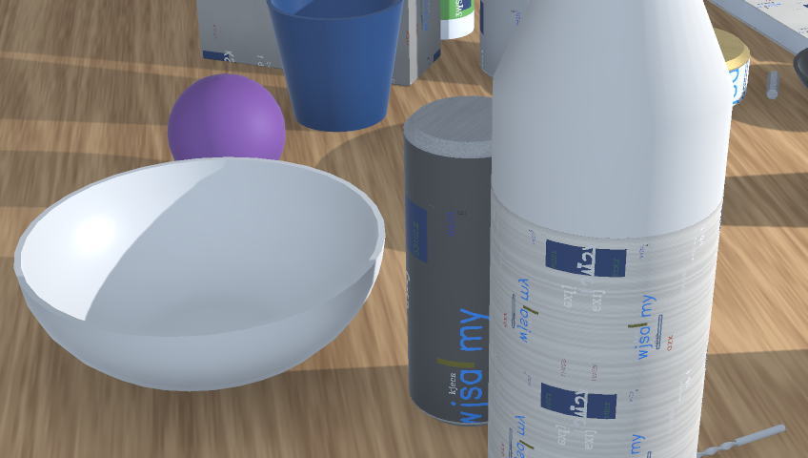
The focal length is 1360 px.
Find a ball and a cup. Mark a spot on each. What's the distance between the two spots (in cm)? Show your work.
Ball: at (226, 120), depth ≈ 74.1 cm
Cup: at (337, 59), depth ≈ 82.0 cm
Offset in the image plane ≈ 7.1 cm
Depth offset = 82.0 − 74.1 = 7.9 cm
Total distance = √(offset in the image plane² + depth offset²) = √(7.1² + 7.9²) = 10.6 cm
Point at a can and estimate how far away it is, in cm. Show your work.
Location: (449, 257)
Edges: (443, 422), (448, 97)
Span in pixels = √((448 − 443)² + (422 − 97)²) = 325 px
Real span ≈ 13.8 cm
Distance from the camera = focal length × real span / span in pixels = 1360 × 13.8 / 325 = 57.7 cm
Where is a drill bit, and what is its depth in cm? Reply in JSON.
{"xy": [743, 440], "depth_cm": 56.6}
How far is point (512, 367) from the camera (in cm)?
46.0
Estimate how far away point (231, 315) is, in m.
0.66
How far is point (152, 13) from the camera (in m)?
1.05
